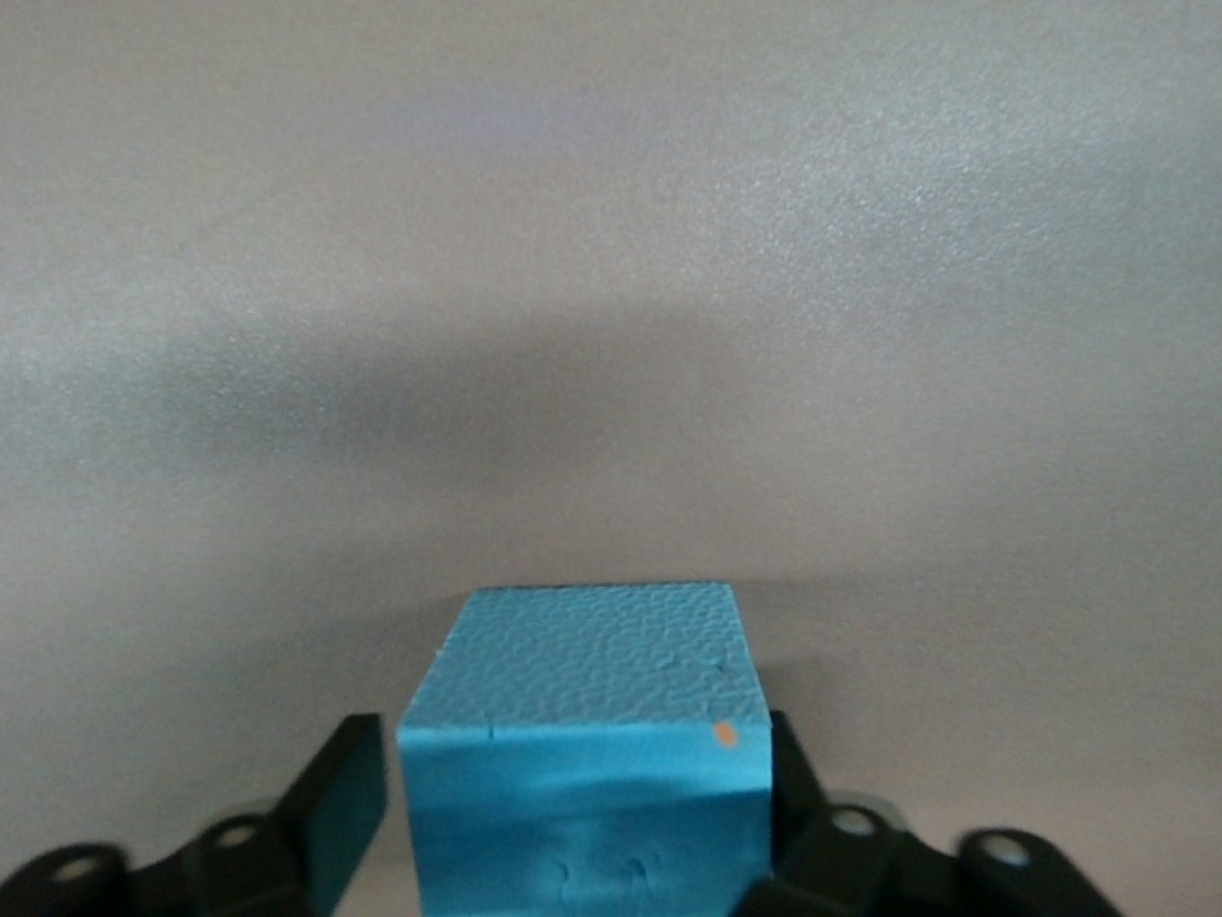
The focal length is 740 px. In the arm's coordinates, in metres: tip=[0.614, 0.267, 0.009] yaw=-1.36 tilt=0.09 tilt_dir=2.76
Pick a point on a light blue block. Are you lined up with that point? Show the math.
Light blue block: at (587, 767)
Going straight down, the gripper lands at: (567, 730)
Offset right in the image ≈ 0.009 m
Offset up in the image ≈ 0.023 m, after correcting for the viewing angle (in raw pixels, the point is below the landing spot)
Image right, in the arm's axes = (cos(yaw), sin(yaw)) = (cos(-1.36), sin(-1.36)) = (0.209, -0.978)
Image up, in the arm's axes = (-sin(yaw), cos(yaw)) = (0.978, 0.209)
Move = offset right × image right + offset up × image up = 0.009 × (0.209, -0.978) + 0.023 × (0.978, 0.209) = (0.024, -0.004) m
Target = tip + move = (0.614, 0.267) + (0.024, -0.004) = (0.638, 0.263) m
Length of the move = √(0.024² + (-0.004)²) = 0.024 m
Lined up (within 0.02 m)? 0.024 ≥ 0.02, so no
